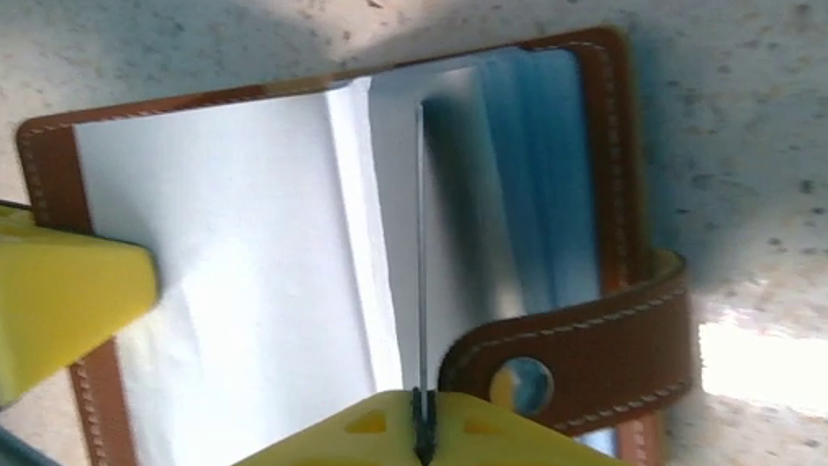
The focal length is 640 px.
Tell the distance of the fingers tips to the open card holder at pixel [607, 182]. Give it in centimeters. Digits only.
5.3
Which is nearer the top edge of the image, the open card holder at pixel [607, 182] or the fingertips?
the open card holder at pixel [607, 182]
